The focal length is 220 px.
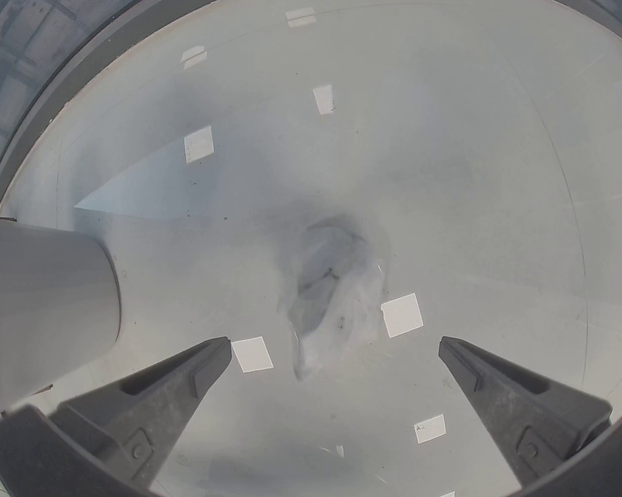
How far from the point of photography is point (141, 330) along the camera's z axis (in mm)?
228

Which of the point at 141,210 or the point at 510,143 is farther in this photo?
the point at 141,210

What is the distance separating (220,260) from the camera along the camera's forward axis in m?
0.212

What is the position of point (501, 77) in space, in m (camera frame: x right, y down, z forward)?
(0.224, -0.204, 0.158)

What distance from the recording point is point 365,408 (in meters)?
0.192

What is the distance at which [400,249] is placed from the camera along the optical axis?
18.8 centimetres

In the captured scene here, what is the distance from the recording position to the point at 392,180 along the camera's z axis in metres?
0.187

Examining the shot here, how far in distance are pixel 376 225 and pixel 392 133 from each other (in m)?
0.092

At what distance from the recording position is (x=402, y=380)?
18.7 centimetres

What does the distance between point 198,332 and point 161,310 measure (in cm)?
5.3

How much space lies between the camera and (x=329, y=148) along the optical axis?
0.642ft

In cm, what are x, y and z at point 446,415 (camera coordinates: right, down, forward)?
(14.1, 18.5, 17.9)

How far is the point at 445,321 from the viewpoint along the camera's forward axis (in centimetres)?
18.0

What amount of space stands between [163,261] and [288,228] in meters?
0.146

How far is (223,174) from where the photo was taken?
211 millimetres

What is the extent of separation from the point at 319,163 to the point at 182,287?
7.40 inches

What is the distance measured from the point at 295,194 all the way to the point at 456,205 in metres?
0.153

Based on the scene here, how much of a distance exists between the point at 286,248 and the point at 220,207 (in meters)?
0.080

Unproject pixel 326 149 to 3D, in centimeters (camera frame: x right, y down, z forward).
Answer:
(1.4, -9.3, 19.6)
